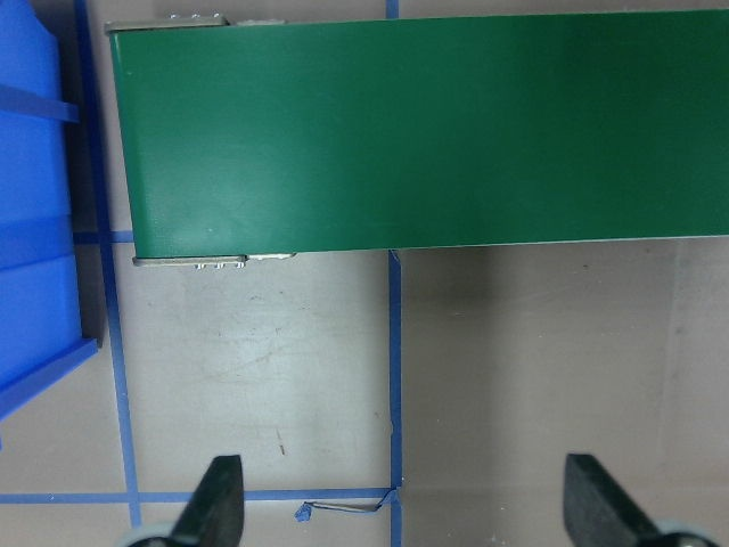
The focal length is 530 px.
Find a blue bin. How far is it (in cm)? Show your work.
Location: (43, 347)
Edge pixels: (48, 33), (48, 385)
Span in the image = 385 - 33 = 352 px
True span ~ 25.8 cm
Distance from the camera = focal length * true span / span in the image = 530 * 25.8 / 352 = 38.8 cm
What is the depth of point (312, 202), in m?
0.365
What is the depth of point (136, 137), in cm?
35.6
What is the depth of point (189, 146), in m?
0.358
